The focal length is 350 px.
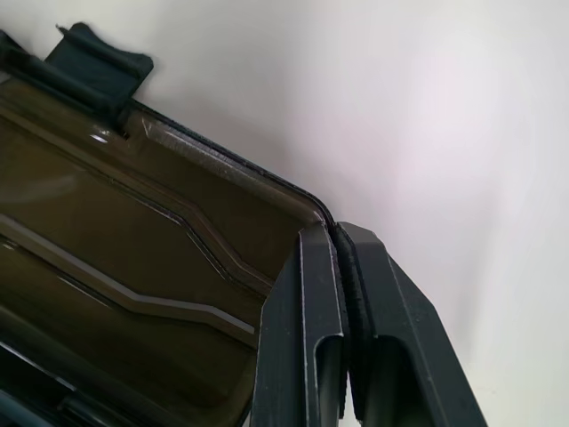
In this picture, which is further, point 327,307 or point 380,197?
point 380,197

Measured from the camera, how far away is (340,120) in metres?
0.12

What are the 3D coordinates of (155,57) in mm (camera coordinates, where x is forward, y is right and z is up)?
(130, -47, 58)

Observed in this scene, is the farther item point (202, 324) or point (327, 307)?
point (202, 324)

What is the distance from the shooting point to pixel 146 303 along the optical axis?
109mm

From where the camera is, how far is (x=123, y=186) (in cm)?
11.6

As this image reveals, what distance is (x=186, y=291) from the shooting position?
0.11 m

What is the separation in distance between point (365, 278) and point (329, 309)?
0.01 metres

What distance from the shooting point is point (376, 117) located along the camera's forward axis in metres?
0.12

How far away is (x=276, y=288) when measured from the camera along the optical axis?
0.221 feet

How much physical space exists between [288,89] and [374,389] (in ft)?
0.32

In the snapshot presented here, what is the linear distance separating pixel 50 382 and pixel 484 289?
13.0 cm

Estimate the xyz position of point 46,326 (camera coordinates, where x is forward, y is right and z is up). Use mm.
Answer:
(108, -74, -35)

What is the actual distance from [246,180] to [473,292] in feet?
0.25

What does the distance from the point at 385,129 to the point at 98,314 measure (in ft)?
0.36

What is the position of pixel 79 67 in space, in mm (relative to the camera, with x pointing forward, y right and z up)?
(123, -72, 52)

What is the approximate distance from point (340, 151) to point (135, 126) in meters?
0.07

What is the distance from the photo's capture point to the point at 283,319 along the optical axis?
0.06m

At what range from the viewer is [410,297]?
0.06 metres

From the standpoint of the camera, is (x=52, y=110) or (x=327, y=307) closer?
(x=327, y=307)

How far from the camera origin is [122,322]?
0.352ft
